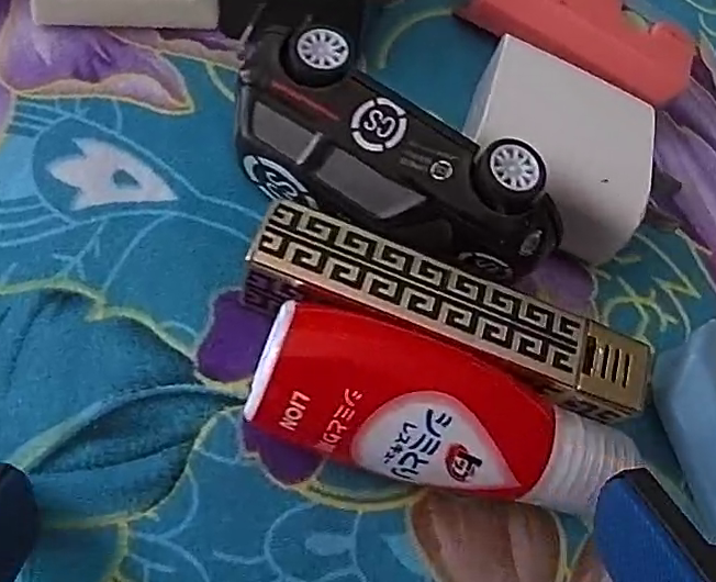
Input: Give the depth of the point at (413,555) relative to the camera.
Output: 0.118 meters
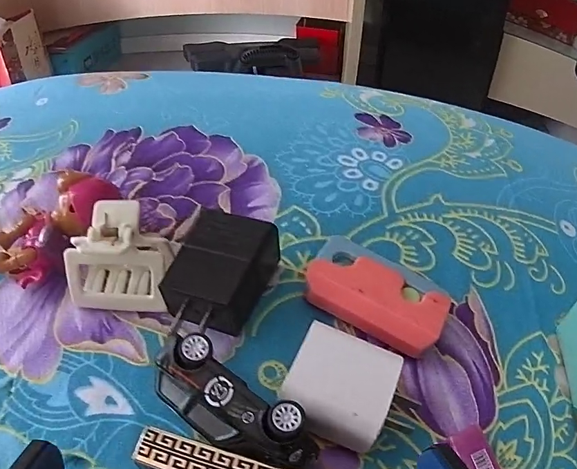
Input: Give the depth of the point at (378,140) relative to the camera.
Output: 0.307 meters
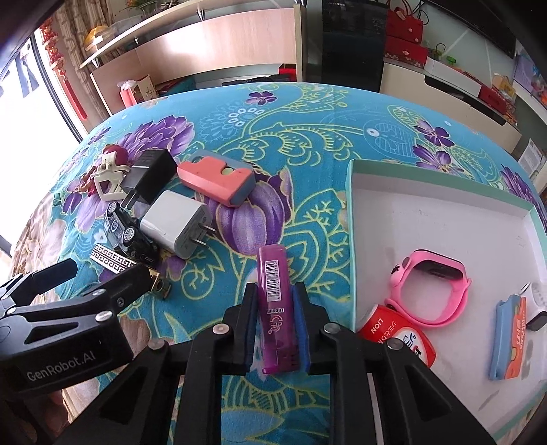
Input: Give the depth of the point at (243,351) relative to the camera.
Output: 0.069 meters
